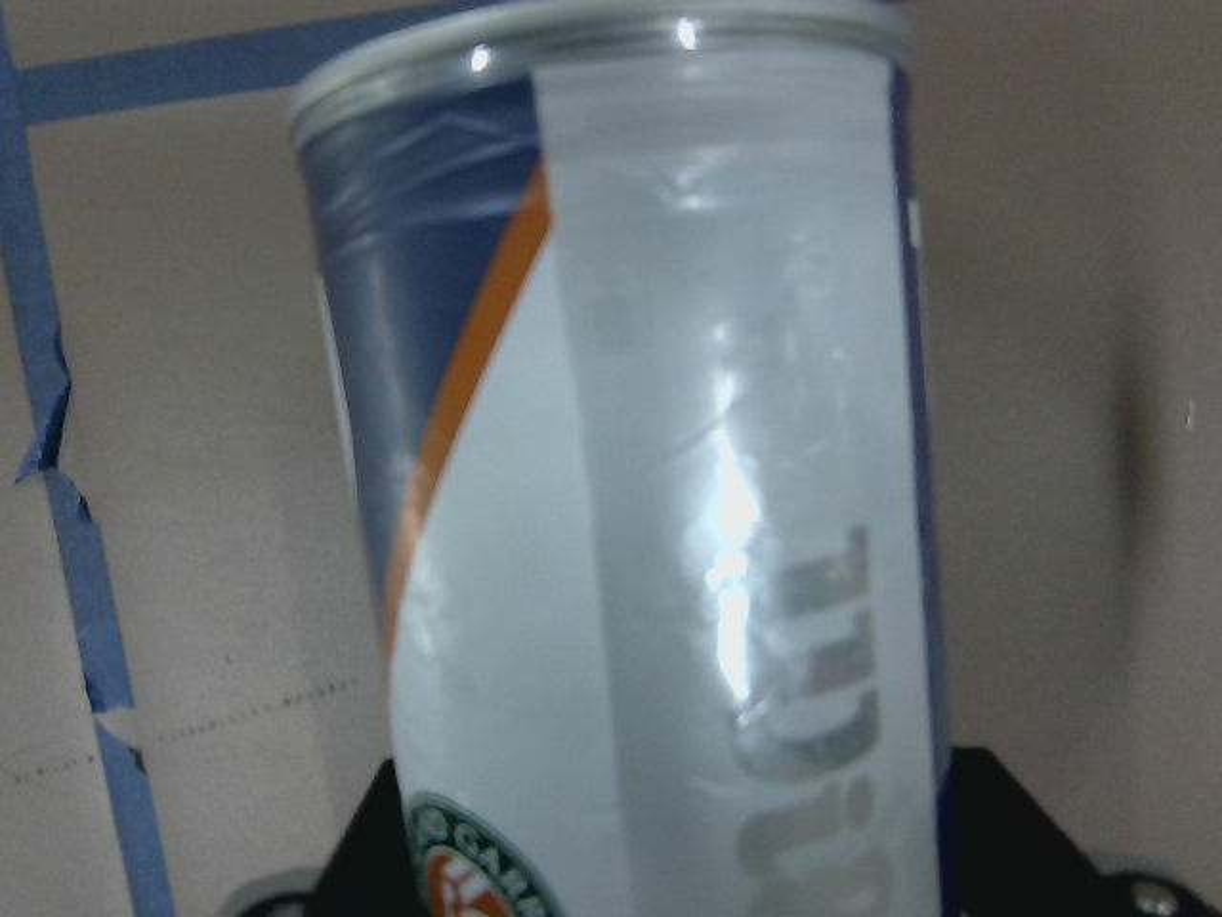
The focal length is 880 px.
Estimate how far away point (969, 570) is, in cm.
15.1
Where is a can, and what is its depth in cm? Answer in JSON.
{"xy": [617, 230], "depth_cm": 9.4}
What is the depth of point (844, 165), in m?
0.107
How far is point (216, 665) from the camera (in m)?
0.176
